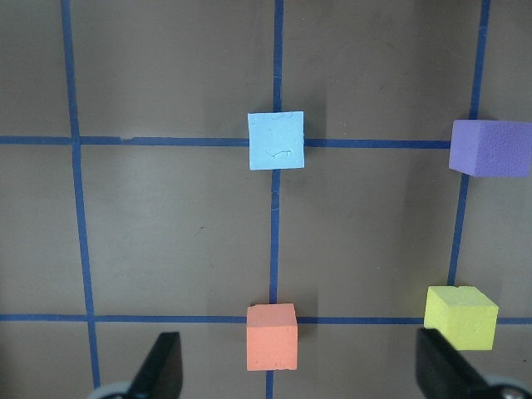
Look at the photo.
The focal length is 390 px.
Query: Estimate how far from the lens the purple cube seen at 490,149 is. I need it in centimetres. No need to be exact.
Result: 41 centimetres
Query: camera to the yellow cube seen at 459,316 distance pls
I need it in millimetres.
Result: 462 millimetres
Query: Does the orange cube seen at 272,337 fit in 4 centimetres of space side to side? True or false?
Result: false
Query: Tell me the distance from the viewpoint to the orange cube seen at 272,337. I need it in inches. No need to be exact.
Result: 18 inches
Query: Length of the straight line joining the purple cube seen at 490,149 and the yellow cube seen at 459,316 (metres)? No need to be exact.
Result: 0.20 metres
